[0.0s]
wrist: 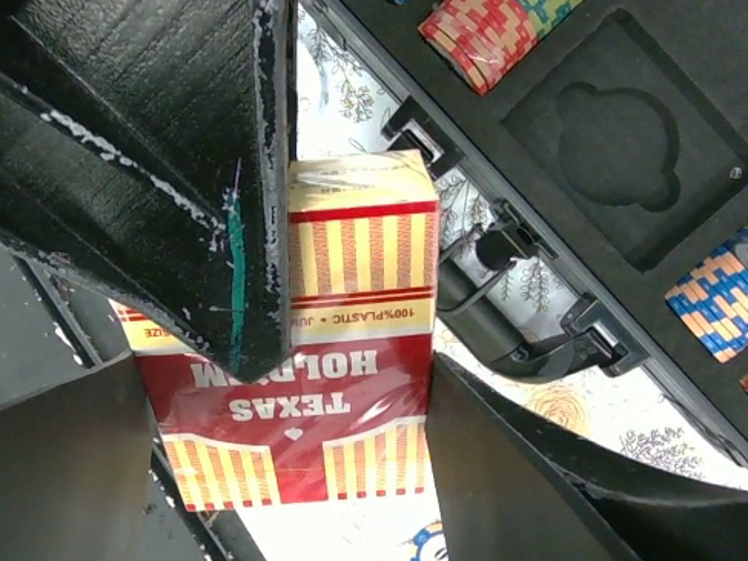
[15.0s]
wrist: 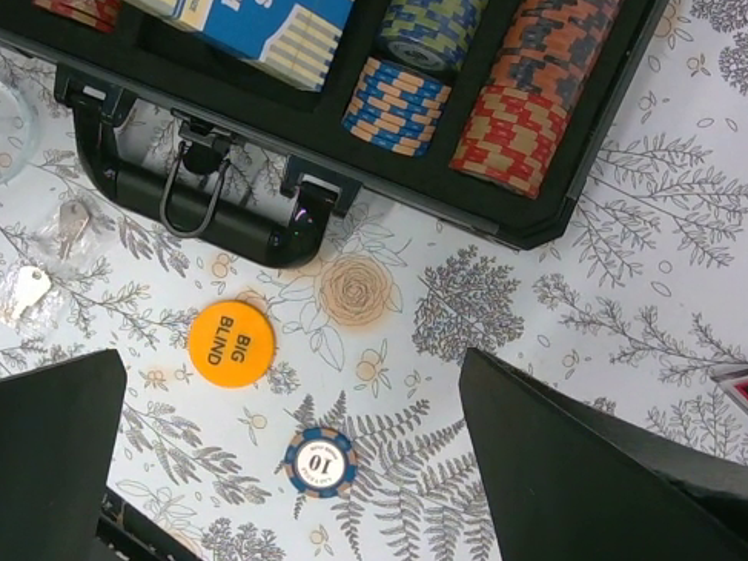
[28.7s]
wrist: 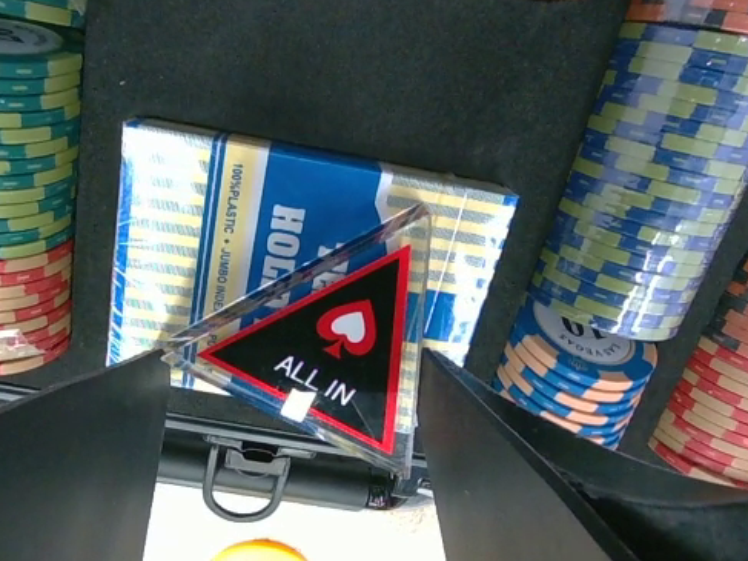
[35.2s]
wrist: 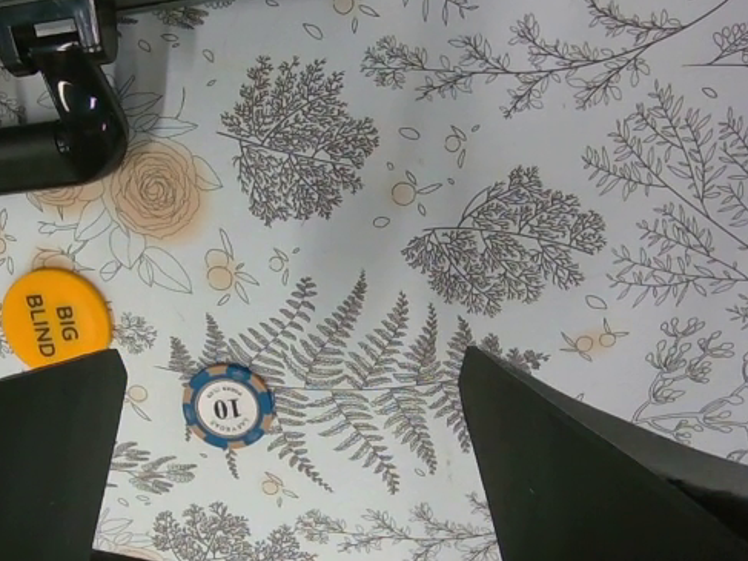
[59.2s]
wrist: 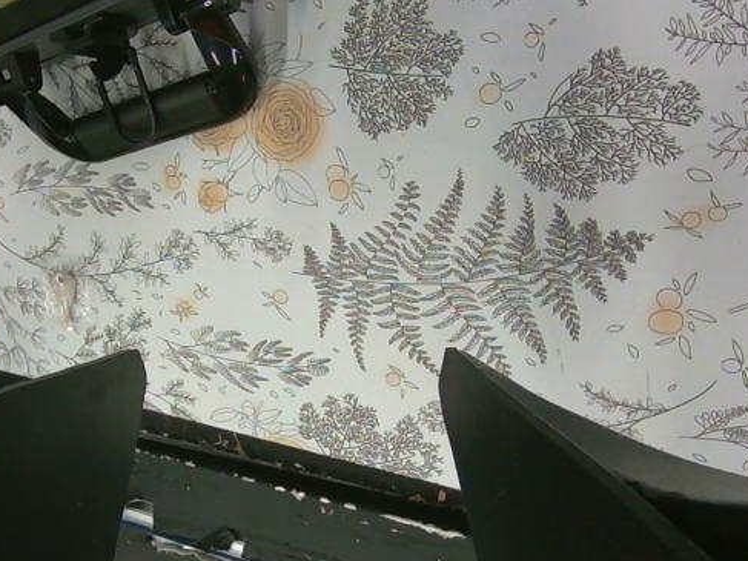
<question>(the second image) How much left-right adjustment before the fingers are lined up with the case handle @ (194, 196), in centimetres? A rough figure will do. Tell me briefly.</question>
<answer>Maybe 5 centimetres to the left.</answer>
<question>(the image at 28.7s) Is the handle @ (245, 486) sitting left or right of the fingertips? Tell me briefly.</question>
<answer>Going by the photo, left.</answer>
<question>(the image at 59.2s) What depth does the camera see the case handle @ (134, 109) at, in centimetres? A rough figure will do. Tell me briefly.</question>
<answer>Close to 30 centimetres.</answer>
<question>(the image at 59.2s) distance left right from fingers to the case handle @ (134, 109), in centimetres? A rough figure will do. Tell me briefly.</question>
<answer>It comes to 8 centimetres to the left.</answer>
